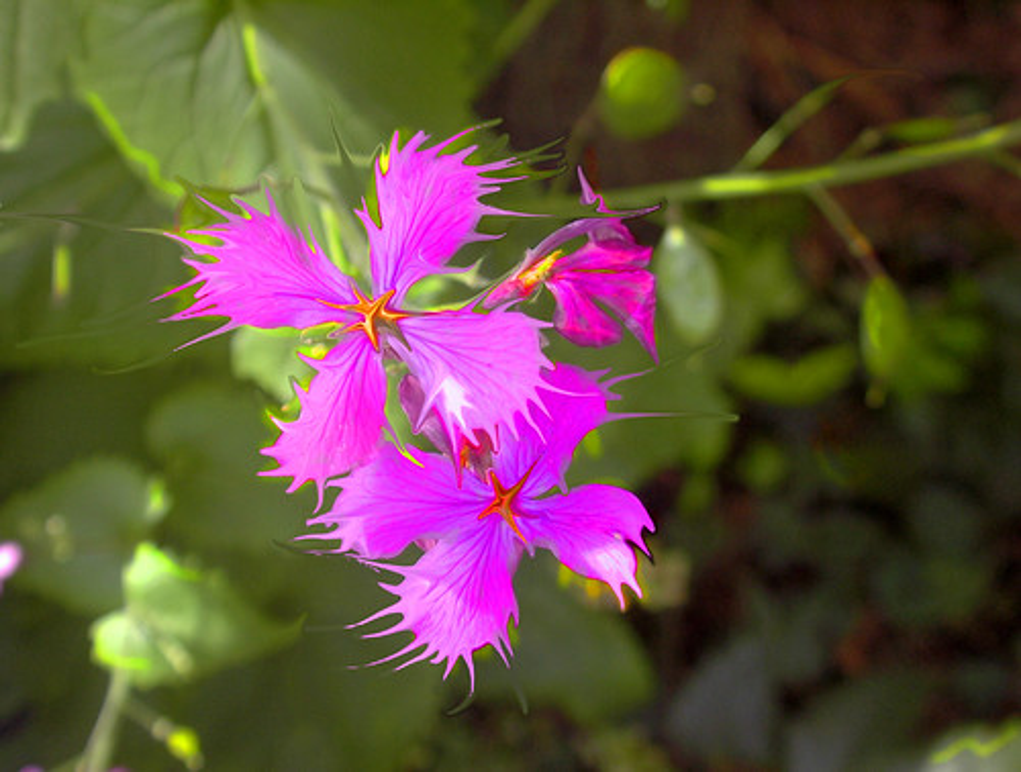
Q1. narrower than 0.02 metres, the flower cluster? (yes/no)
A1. No

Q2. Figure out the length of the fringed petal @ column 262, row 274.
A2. 0.012 metres

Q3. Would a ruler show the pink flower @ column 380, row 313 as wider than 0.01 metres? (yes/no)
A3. Yes

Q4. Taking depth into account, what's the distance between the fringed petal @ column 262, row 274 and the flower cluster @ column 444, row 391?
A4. 0.014 metres

